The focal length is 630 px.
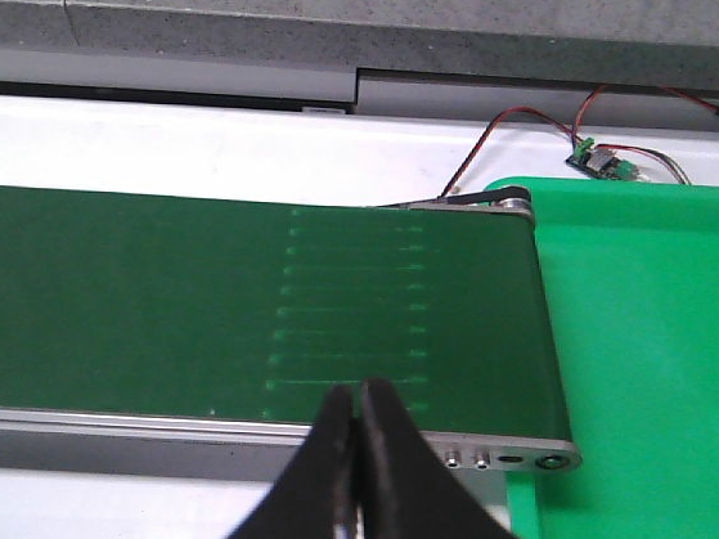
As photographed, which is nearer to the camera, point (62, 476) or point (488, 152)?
point (62, 476)

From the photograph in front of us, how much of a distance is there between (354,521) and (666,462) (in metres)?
0.340

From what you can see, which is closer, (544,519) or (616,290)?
(544,519)

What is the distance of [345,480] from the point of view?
81mm

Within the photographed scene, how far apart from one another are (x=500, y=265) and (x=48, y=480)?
274 mm

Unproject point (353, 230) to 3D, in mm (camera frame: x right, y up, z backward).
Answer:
(-4, 23, -379)

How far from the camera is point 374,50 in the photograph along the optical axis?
49.7 cm

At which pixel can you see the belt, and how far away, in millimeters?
(203, 300), 341 millimeters

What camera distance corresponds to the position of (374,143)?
535 mm

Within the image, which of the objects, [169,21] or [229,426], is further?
[169,21]

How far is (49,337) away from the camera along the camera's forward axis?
12.69 inches

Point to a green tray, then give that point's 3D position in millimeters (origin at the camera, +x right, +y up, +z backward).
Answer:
(654, 351), at (187, -52, -409)

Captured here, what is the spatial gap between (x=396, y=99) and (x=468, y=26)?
9.4cm

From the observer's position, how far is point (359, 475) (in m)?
0.089

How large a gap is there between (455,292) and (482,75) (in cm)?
26.0

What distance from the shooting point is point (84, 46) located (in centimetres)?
50.2

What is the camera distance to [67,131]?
20.54 inches

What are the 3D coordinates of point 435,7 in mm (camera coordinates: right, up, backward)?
(60, 208, -502)

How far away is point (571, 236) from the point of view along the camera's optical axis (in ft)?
1.550
